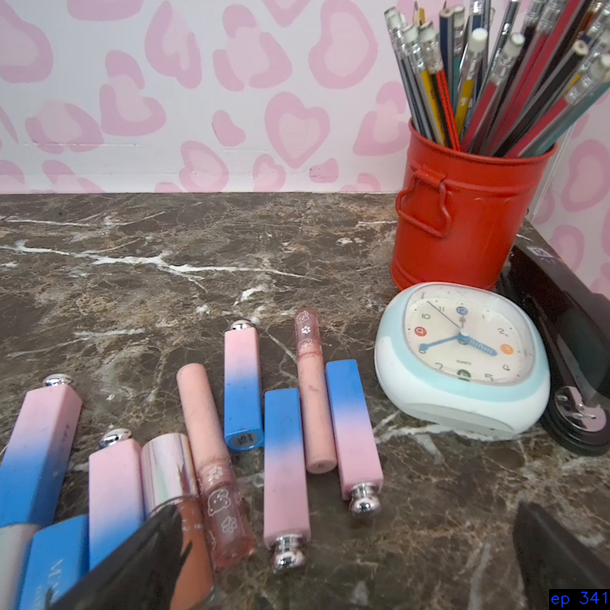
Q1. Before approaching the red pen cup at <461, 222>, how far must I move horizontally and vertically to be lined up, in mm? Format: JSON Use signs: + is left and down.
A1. {"left_mm": -73, "down_mm": -33}

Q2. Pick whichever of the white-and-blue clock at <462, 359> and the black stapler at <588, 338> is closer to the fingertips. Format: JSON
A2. {"answer": "white-and-blue clock"}

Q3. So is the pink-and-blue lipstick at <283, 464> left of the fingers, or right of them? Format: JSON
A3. {"answer": "left"}

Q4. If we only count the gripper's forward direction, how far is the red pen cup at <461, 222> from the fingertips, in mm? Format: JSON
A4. {"answer_mm": 163}

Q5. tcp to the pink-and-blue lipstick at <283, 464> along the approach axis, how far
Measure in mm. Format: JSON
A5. {"answer_mm": 55}

